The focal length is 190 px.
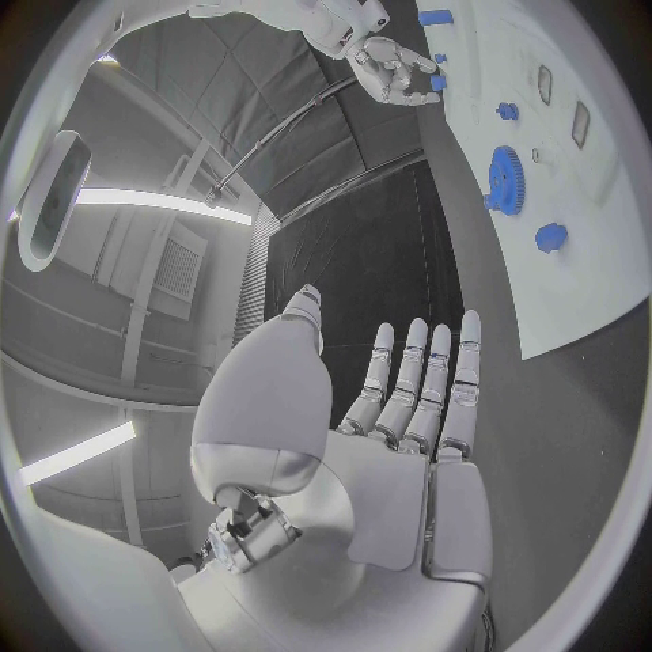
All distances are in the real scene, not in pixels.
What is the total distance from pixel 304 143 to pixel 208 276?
1721 mm

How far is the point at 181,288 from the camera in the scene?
1.763 m

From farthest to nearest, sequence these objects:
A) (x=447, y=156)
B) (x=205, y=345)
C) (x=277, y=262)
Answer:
(x=205, y=345)
(x=277, y=262)
(x=447, y=156)

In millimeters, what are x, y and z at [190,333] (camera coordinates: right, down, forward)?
(-1646, 56, 1878)

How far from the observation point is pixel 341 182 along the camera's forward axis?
49.17 inches

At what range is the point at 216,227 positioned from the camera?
2026 mm

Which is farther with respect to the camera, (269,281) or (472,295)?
(269,281)

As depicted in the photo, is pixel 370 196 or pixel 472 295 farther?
pixel 370 196

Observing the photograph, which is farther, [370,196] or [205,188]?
[205,188]

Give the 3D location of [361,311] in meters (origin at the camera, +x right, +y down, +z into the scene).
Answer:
(0.176, -0.066, 0.931)

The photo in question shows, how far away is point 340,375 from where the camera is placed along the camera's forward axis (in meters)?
0.963

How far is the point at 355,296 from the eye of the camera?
0.968 meters

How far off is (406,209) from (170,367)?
254.3 cm

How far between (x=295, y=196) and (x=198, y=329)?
1.680 meters

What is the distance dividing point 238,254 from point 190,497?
8.199 feet

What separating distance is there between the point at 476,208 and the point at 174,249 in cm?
253.2

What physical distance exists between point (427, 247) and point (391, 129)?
2.410 ft

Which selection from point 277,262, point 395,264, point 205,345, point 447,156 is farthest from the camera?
point 205,345

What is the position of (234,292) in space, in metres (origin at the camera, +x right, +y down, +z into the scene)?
(-1.197, -0.360, 2.188)

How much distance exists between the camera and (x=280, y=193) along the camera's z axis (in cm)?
132.0

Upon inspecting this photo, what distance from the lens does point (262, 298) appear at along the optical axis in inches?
62.44

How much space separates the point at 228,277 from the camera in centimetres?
213.7

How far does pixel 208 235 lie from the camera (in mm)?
1966
